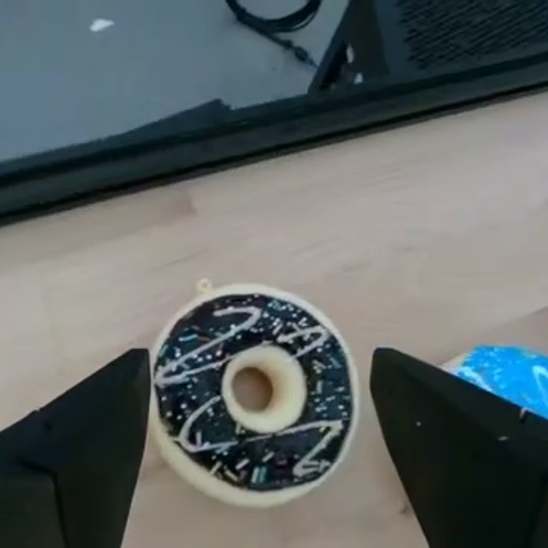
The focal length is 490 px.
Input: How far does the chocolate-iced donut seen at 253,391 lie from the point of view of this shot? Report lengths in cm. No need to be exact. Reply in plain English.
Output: Along the camera's viewing axis, the chocolate-iced donut seen at 253,391 is 19 centimetres out.
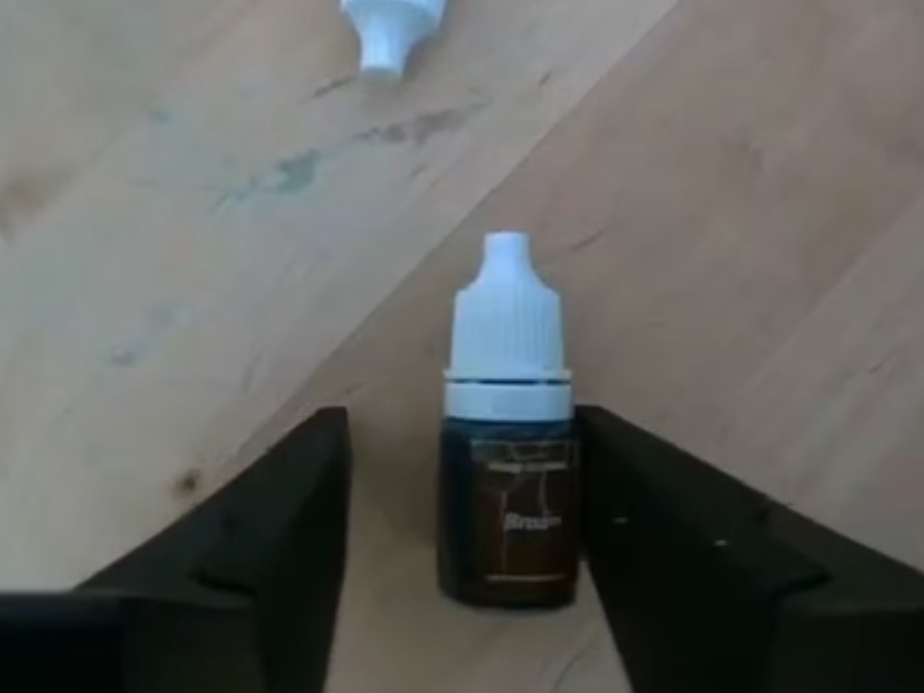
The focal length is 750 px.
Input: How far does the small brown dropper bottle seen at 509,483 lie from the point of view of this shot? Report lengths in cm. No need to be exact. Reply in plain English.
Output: Along the camera's viewing axis, the small brown dropper bottle seen at 509,483 is 10 centimetres out.
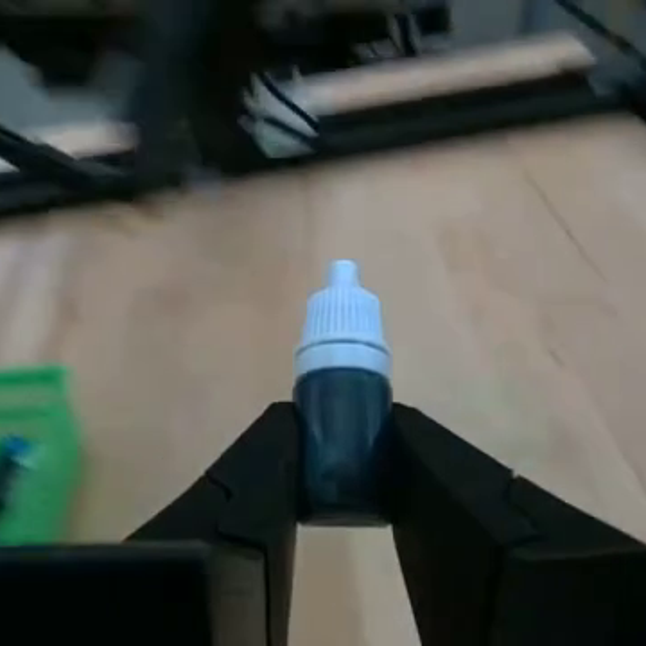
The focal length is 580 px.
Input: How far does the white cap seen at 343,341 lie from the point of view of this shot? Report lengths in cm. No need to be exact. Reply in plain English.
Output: Along the camera's viewing axis, the white cap seen at 343,341 is 10 centimetres out.
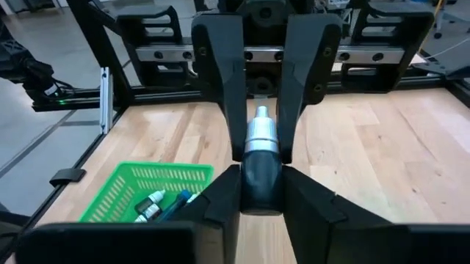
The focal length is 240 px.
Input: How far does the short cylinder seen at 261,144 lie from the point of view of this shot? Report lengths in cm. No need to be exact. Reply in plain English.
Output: Along the camera's viewing axis, the short cylinder seen at 261,144 is 10 centimetres out.
